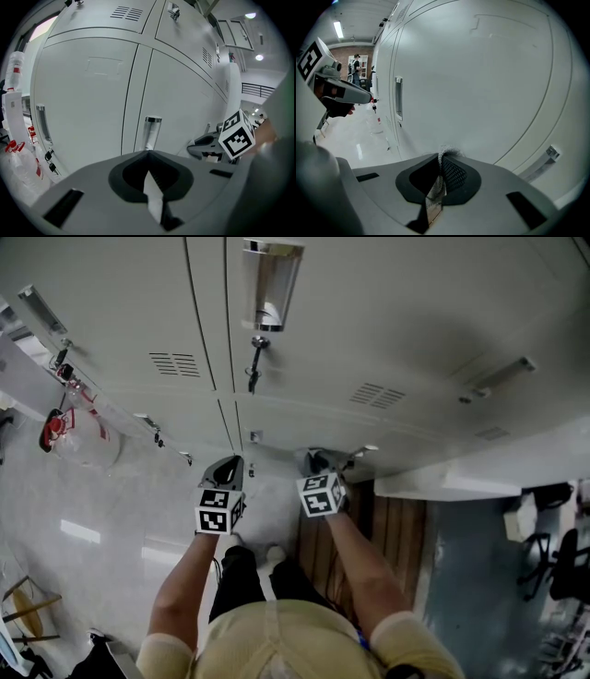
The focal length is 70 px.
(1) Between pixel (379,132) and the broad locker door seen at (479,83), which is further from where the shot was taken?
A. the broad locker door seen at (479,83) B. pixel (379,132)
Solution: B
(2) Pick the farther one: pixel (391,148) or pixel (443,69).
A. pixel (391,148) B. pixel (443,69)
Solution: A
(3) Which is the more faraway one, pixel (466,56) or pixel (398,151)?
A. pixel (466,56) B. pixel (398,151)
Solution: B
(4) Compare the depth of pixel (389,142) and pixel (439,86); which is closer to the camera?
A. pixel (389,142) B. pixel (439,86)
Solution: B
